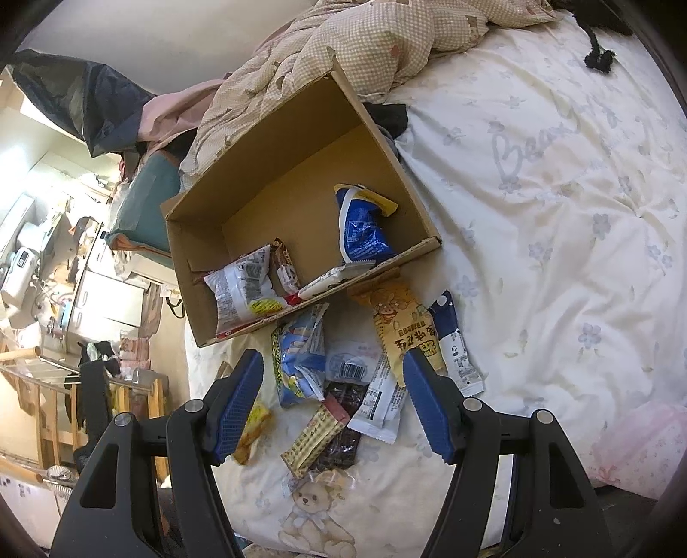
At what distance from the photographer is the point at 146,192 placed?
60.2 cm

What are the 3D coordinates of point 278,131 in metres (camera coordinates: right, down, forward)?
(-0.058, -0.165, 0.244)

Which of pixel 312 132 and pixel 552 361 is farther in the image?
pixel 312 132

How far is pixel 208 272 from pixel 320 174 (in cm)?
19.9

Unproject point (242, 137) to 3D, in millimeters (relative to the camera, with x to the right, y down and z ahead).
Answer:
(-93, -152, 231)

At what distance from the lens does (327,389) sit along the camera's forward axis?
254mm

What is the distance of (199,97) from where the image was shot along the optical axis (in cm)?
77.5

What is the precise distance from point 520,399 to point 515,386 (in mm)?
12

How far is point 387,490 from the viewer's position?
185 mm

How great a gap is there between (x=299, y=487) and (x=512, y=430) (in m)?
0.27

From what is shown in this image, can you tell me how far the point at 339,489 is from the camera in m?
0.21

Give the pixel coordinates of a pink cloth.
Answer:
[635,447]

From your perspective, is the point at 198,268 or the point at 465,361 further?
the point at 198,268

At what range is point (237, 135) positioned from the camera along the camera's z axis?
57.1 cm

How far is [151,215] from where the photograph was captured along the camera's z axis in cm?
59.3

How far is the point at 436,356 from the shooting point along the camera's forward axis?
20.3cm

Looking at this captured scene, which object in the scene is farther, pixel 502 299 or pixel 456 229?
pixel 456 229

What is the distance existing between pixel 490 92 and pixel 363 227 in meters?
0.28

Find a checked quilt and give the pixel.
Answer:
(365, 56)
